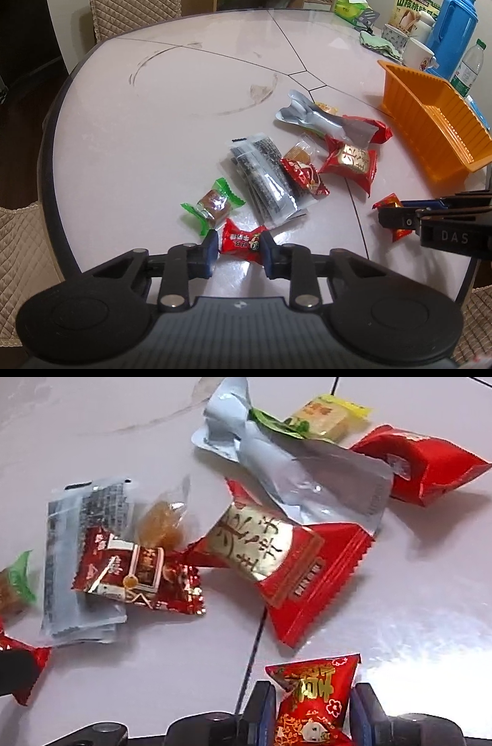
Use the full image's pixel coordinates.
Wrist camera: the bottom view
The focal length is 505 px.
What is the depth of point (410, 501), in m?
0.21
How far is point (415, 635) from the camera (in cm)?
19.3
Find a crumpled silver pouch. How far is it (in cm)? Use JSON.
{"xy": [286, 452], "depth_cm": 21.4}
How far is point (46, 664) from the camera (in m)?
0.21
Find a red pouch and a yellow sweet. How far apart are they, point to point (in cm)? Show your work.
Red pouch: at (421, 462), depth: about 19.3 cm
Yellow sweet: at (331, 414), depth: about 24.3 cm
Gap in the image plane: about 4.9 cm
Depth gap = 24.3 - 19.3 = 5.0 cm
Distance = sqrt(gap in the image plane^2 + depth gap^2) = sqrt(4.9^2 + 5.0^2) = 7.0 cm
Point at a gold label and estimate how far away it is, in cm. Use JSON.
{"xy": [286, 558], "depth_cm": 18.3}
